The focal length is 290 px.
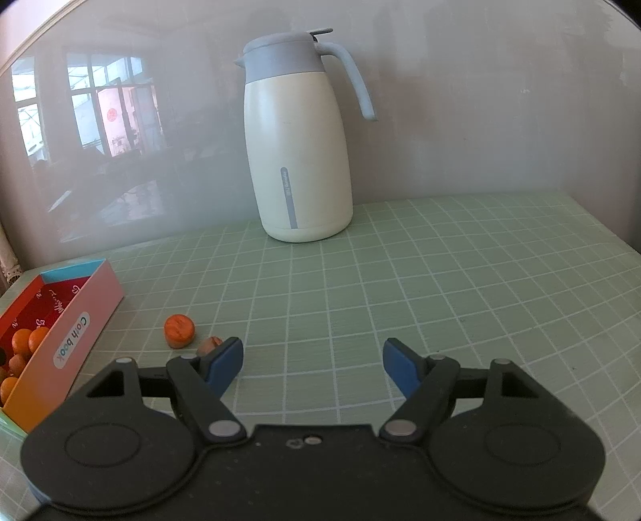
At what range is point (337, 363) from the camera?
22.4cm

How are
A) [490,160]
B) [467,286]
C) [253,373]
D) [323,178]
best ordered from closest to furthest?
[253,373] < [467,286] < [323,178] < [490,160]

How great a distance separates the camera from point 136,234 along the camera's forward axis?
516mm

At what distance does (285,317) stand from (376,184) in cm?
30.4

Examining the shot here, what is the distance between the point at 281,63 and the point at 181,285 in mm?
292

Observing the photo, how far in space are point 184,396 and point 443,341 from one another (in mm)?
209

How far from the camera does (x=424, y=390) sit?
72mm

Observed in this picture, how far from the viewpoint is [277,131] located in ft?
1.039

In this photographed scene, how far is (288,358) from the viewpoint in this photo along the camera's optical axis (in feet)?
0.769

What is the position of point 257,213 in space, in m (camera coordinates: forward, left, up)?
(0.504, 0.099, 0.104)

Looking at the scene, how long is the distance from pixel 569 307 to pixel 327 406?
0.251m

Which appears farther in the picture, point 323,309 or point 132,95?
point 132,95

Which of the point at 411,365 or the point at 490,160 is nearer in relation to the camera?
the point at 411,365

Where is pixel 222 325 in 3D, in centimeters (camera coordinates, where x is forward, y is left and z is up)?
(27.7, 8.9, -5.0)

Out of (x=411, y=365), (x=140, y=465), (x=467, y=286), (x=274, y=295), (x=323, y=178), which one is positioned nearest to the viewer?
(x=140, y=465)

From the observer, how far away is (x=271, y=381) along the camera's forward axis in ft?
0.712

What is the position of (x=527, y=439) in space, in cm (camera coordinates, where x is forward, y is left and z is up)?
(4.5, -4.6, -3.6)

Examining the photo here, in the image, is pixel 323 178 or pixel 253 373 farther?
pixel 323 178

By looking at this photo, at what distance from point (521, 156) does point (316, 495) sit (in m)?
0.609

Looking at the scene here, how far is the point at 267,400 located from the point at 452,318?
0.169 m

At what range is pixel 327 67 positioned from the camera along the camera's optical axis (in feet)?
1.210

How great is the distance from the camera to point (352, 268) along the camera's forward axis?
0.328m

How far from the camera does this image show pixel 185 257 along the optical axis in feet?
1.341
